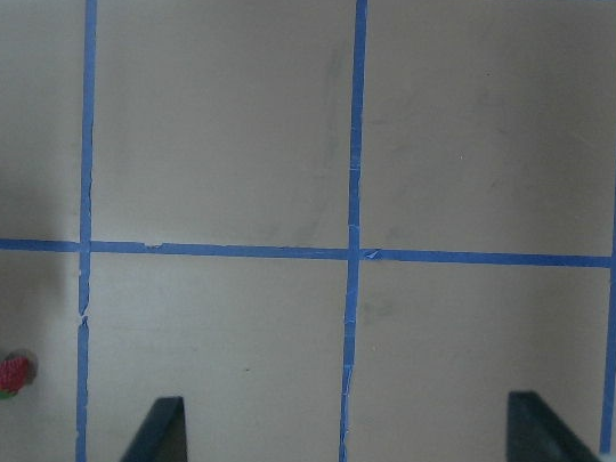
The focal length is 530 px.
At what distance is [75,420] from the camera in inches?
19.40

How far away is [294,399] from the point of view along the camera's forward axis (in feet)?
1.611

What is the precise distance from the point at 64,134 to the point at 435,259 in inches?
13.93

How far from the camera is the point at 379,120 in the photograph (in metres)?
0.472

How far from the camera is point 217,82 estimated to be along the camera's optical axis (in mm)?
470

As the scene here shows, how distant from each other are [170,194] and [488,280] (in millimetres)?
298

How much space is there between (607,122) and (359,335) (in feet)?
0.959

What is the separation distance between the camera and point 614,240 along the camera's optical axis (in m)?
0.479

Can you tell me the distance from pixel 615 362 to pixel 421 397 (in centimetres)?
17.9

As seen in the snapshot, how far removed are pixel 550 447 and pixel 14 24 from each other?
1.725 ft

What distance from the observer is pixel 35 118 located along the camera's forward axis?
473 millimetres

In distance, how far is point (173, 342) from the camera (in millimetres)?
488

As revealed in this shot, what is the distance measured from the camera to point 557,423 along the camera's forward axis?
127 millimetres

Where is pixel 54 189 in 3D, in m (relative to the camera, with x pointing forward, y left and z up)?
(0.477, 0.230, 0.037)

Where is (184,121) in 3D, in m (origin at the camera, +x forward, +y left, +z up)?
(0.473, 0.111, 0.099)

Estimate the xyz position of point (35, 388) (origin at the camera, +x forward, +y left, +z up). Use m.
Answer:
(0.491, 0.252, -0.146)

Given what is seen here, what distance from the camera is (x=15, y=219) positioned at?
47.9cm

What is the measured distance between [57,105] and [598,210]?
496 millimetres
